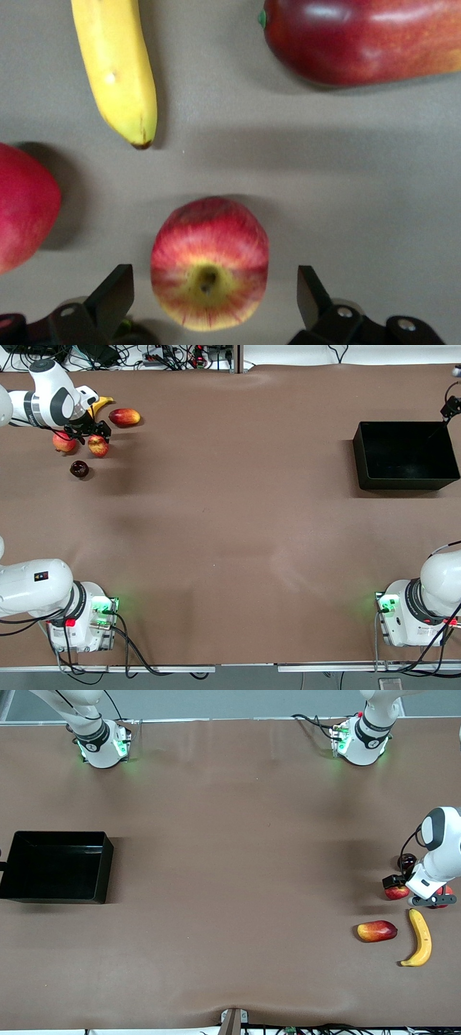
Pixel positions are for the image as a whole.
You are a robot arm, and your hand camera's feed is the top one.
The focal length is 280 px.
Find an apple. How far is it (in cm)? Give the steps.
Pixel: (209, 262)
Edges: (150, 264), (268, 264)
Size in the image = 268 - 150 = 118 px
Physical size ≈ 6.1 cm
Distance from the camera = focal length · physical size / size in the image = 280 · 6.1 / 118 = 14.5 cm
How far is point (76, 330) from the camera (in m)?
0.090
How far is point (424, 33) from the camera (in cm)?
13.0
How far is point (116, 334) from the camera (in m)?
0.200
